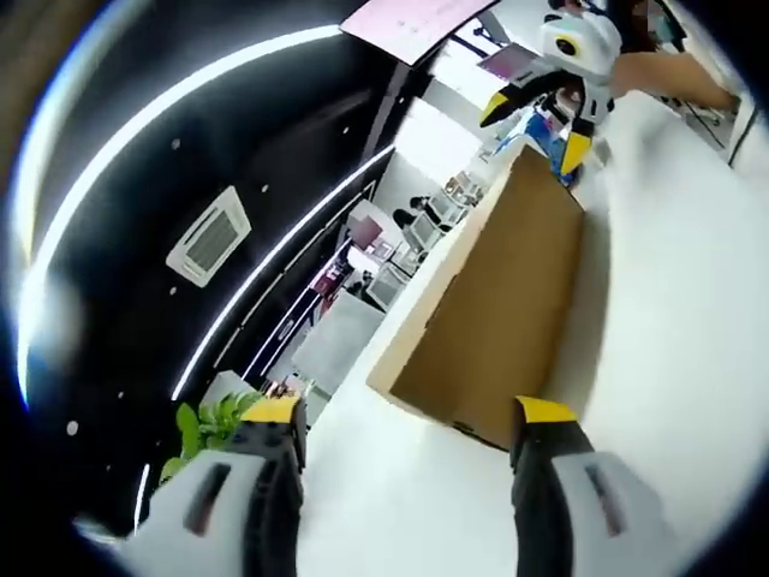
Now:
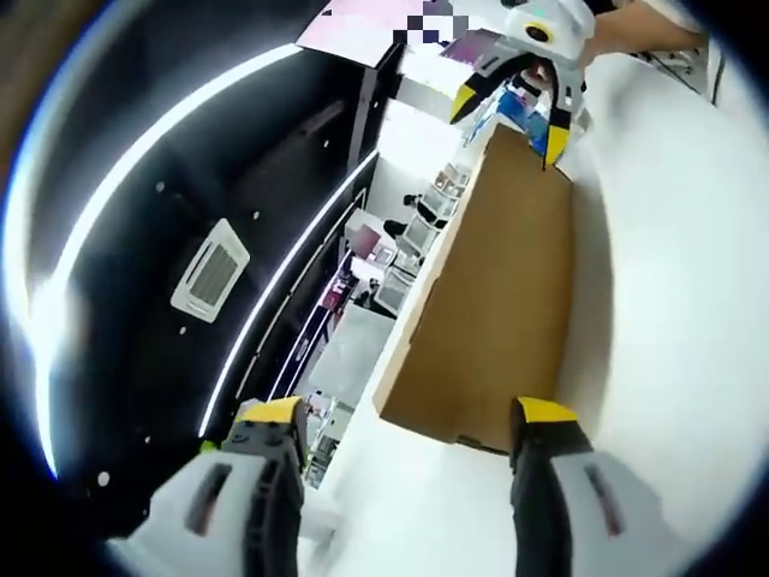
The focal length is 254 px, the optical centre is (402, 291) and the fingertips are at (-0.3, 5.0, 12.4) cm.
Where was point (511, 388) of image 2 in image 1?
[507, 382]
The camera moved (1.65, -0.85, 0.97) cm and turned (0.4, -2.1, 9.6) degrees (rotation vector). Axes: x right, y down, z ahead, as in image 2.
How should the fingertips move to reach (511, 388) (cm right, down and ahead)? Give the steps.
Match in image 1: (507, 382)
Lens distortion: too large to triangulate
Depth by eye ≈ 13.4 cm
Right of the camera ≈ 6.5 cm
Down from the camera ≈ 5.8 cm
Offset = (right, down, depth) - fingertips = (6.5, 5.8, 13.4) - (-0.3, 5.0, 12.4) = (6.8, 0.8, 1.0) cm
Would the fingertips close on that exact spot? no
